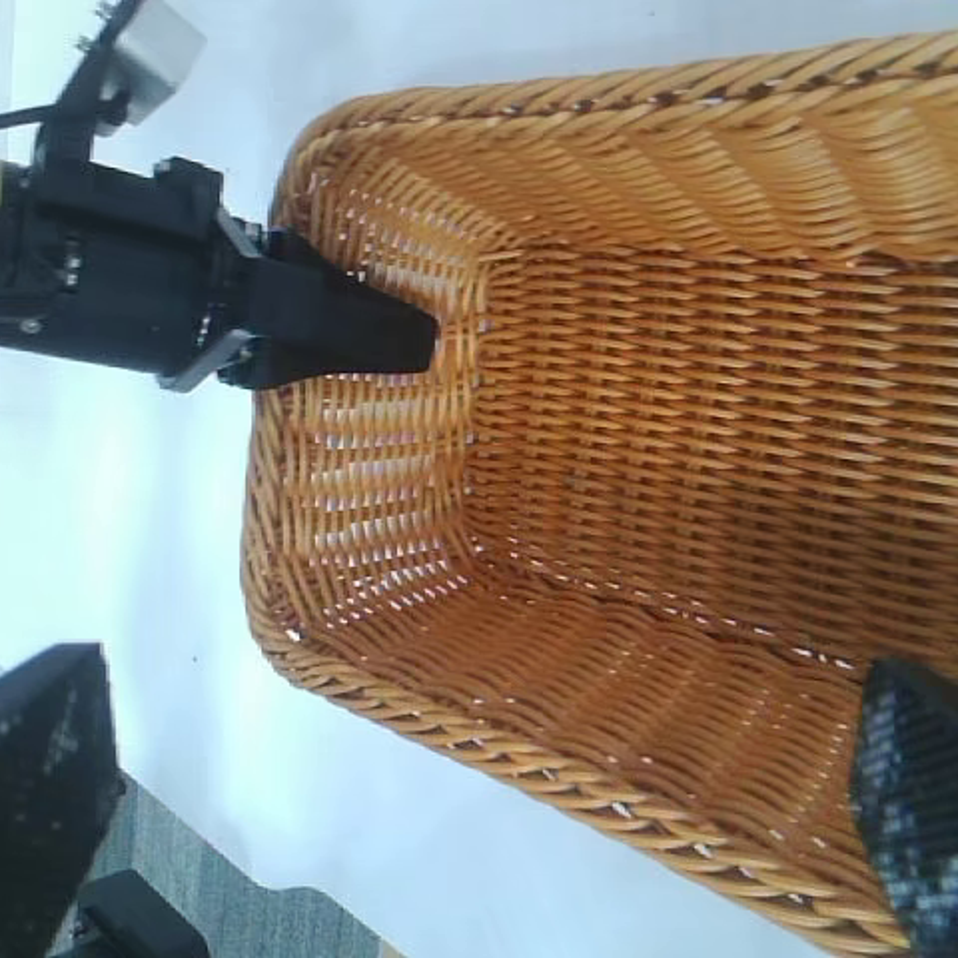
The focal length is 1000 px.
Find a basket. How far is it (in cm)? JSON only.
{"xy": [761, 424], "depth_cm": 30.8}
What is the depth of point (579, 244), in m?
0.35
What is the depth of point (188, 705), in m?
0.53
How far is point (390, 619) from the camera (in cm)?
35.3
